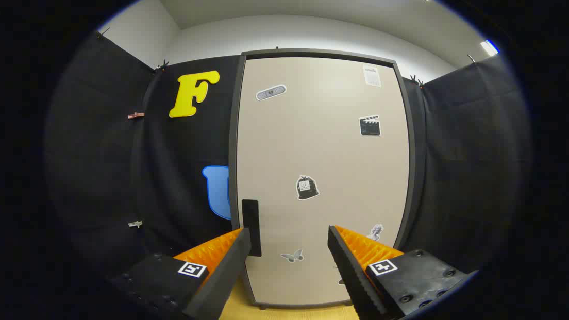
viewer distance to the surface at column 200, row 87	75.9 centimeters
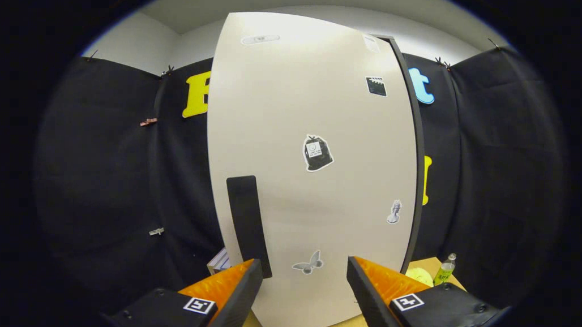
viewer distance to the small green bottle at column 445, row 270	36.9 centimeters
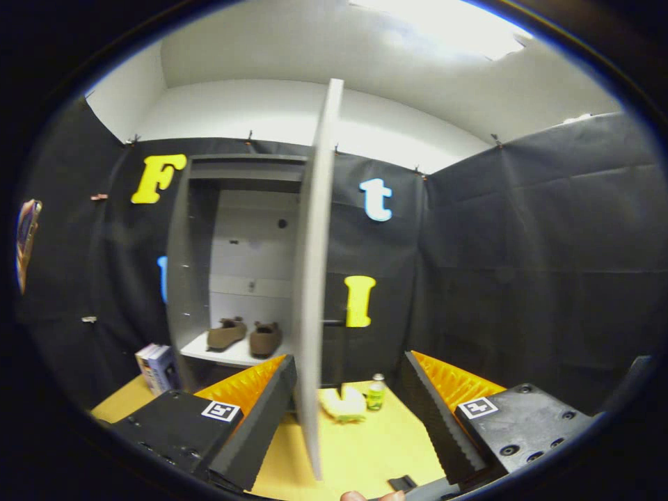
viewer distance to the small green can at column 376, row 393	63.1 centimeters
